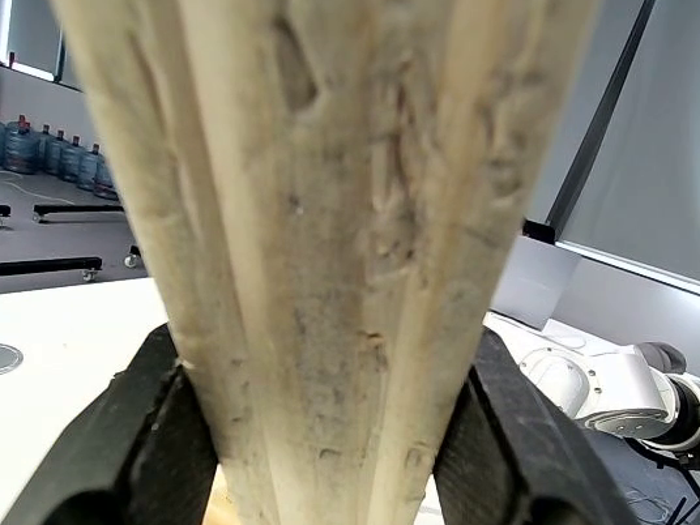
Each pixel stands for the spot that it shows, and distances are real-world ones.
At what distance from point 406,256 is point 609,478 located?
40mm

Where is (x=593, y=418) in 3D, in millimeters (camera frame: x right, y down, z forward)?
(193, 124, 319)

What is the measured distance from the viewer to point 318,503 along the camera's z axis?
7.5 centimetres

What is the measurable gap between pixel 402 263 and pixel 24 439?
0.382 m

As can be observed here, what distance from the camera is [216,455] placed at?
74 millimetres

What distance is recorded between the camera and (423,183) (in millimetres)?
46

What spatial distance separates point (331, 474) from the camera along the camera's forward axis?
0.071 metres

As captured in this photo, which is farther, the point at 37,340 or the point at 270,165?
the point at 37,340

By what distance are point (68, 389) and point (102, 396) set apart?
15.17 inches

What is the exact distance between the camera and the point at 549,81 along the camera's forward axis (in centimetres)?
4.1

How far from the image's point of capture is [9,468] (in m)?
0.268

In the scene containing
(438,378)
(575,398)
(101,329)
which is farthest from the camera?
(101,329)

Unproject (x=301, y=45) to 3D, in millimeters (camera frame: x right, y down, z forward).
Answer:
(-5, -20, 38)

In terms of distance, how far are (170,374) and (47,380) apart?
0.401 metres

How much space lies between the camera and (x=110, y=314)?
50.0 cm

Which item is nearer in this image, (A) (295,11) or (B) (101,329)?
(A) (295,11)

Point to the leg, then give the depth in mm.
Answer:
(334, 196), 45 mm

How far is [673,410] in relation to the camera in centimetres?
31.8
